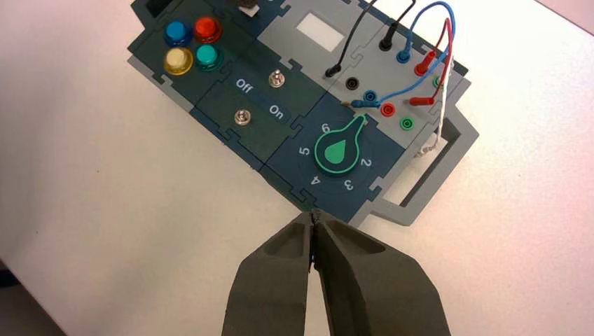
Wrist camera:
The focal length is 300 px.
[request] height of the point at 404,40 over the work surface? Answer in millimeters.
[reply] 84 millimetres.
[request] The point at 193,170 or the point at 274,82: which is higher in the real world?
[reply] The point at 274,82.
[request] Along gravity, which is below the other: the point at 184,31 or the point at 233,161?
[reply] The point at 233,161.
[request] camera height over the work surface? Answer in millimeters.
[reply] 375 millimetres.
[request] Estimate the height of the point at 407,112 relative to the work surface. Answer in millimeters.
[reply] 85 millimetres.
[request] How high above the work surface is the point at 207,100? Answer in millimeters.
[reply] 83 millimetres.
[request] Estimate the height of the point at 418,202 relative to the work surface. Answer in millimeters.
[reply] 84 millimetres.
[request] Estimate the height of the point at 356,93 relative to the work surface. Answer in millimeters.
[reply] 84 millimetres.
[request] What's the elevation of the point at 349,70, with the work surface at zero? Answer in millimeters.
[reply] 84 millimetres.
